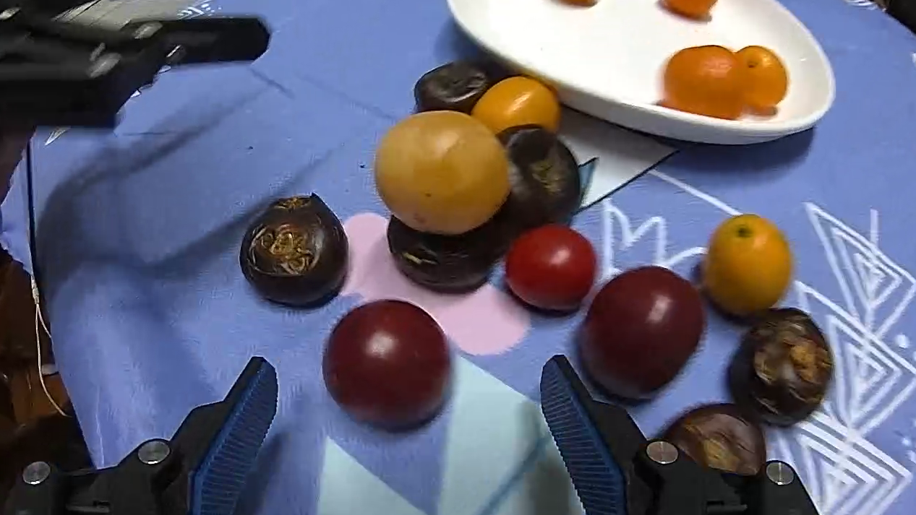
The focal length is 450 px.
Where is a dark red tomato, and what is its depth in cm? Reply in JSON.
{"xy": [550, 266], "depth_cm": 13.5}
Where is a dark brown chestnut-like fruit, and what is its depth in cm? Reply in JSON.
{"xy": [293, 253], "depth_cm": 15.4}
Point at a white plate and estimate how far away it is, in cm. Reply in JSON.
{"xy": [602, 54], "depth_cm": 22.5}
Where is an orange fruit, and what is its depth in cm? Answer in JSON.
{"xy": [747, 272], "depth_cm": 11.4}
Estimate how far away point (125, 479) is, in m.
0.06
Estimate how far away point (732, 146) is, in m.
0.18
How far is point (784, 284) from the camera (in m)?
0.11
